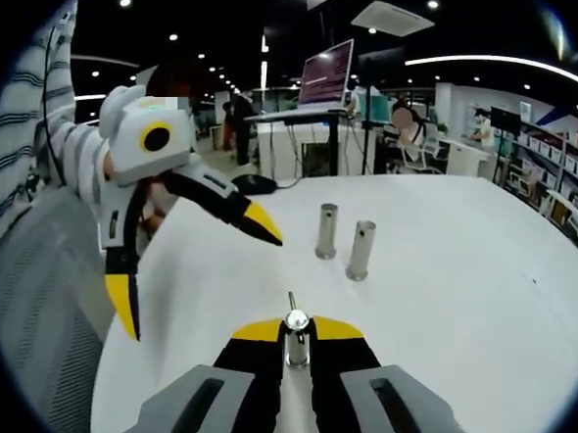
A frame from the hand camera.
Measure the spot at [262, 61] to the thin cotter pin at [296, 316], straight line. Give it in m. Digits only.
5.558
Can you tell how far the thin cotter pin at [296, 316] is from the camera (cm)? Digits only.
11.6
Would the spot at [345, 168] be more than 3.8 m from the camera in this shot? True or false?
false
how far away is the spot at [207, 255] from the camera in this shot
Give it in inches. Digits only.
10.2
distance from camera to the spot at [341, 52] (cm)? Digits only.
48.0
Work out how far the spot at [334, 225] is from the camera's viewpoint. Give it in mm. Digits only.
230
